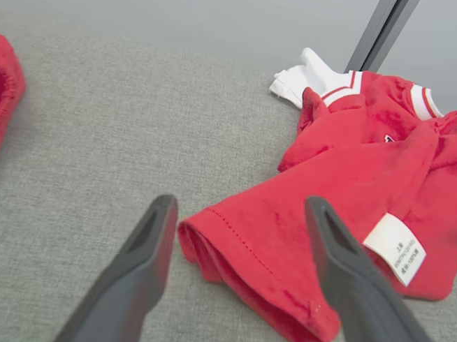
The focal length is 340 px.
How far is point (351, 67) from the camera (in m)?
0.665
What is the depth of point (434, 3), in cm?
58.3
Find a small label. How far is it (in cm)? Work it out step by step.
Position in the image: (391, 240)
Endpoints: (375, 225), (418, 268)
Apparent size = sqrt((418 - 375)**2 + (268 - 225)**2) = 61 px
Physical size ~ 3.2 cm
Depth = focal length * physical size / apparent size = 340 * 3.2 / 61 = 17.8 cm
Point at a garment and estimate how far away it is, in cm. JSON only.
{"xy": [404, 162], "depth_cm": 21.5}
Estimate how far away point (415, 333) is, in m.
0.064
